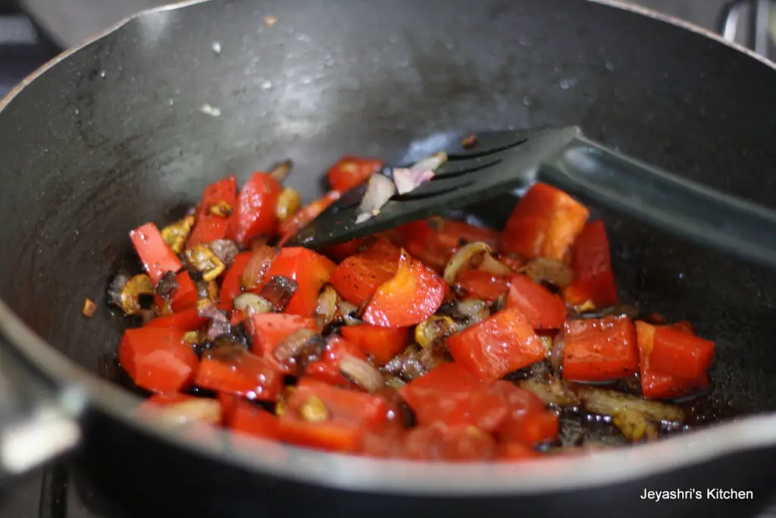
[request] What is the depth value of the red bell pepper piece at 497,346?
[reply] 27.6 cm
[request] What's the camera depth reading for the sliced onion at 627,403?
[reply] 28.0 cm
